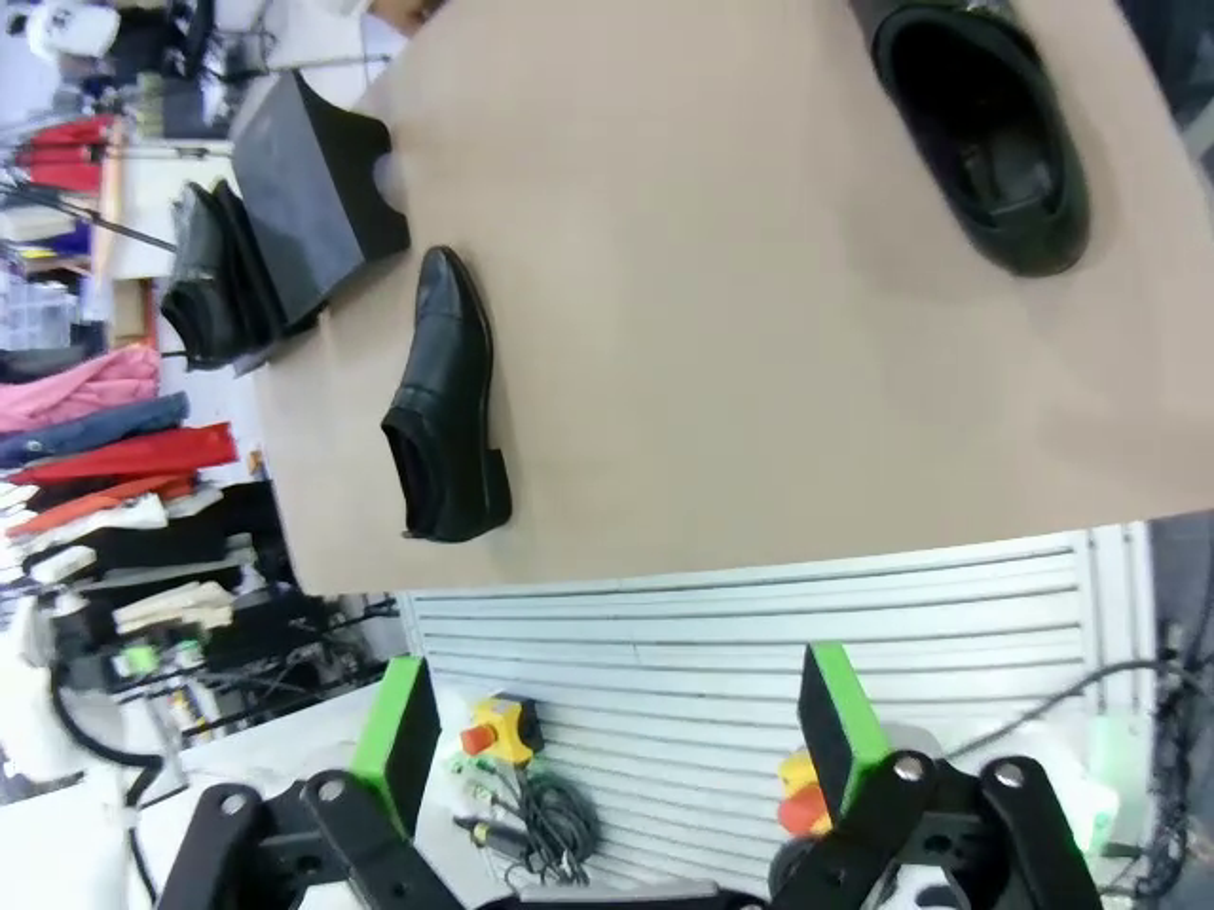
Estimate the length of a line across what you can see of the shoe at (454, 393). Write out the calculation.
Actual size ≈ 8.5 cm
Edges: (394, 401), (488, 389)
Apparent size = √((488 − 394)² + (401 − 389)²) = 95 px
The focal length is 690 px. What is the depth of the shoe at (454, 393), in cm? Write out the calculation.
Distance from the camera = focal length × actual size ÷ apparent size = 690 × 8.5 ÷ 95 = 61.7 cm
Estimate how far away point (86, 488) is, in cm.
157.5
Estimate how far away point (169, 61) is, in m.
2.625
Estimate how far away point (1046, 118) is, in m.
0.231
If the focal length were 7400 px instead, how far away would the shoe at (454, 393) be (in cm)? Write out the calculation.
Distance from the camera = focal length × actual size ÷ apparent size = 7400 × 8.5 ÷ 95 = 662.1 cm
